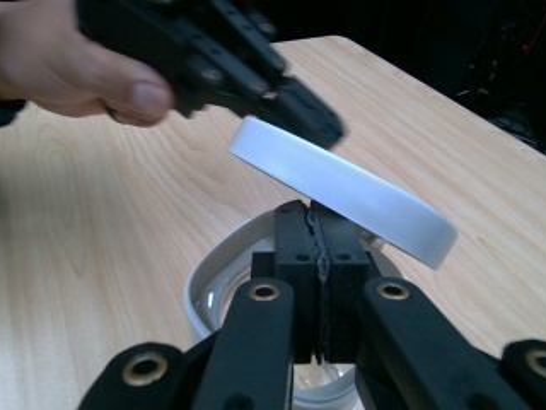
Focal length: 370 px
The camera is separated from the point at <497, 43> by 160.6 cm.
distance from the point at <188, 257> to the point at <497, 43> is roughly 185.2 cm
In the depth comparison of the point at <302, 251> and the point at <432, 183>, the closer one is the point at <302, 251>.
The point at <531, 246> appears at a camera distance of 31.0 cm.
